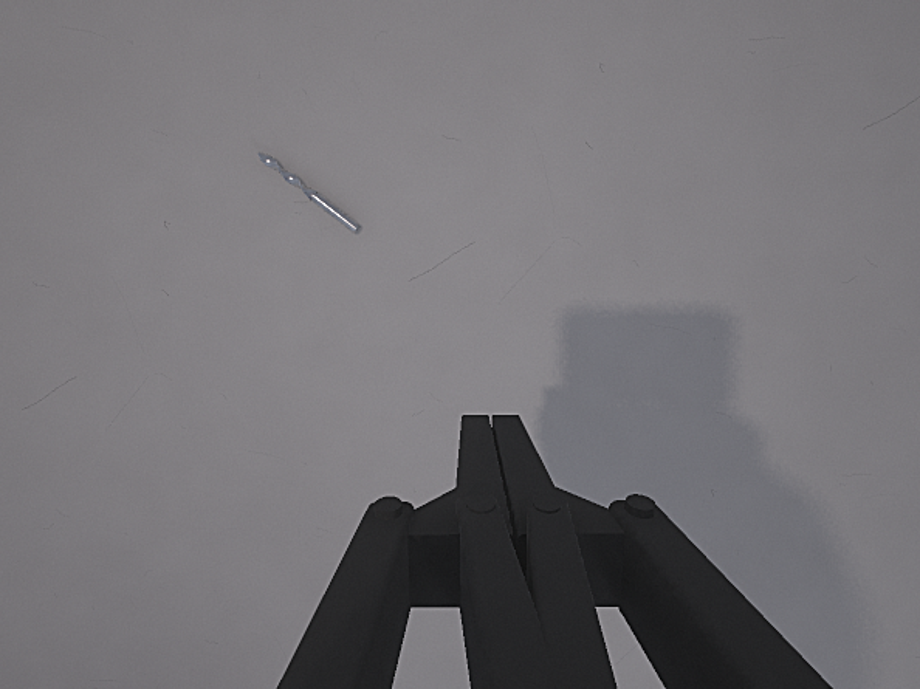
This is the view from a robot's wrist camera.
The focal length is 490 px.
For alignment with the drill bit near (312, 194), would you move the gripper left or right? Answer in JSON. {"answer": "left"}
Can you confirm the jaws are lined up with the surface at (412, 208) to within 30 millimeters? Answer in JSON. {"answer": false}
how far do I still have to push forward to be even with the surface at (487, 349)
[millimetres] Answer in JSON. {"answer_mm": 140}
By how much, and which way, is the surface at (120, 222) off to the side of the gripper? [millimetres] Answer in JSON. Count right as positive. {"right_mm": -185}
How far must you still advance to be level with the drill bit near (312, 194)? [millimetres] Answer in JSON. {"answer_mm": 140}
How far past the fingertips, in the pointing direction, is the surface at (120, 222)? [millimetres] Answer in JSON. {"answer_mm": 146}
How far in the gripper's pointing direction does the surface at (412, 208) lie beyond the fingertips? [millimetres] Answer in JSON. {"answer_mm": 142}
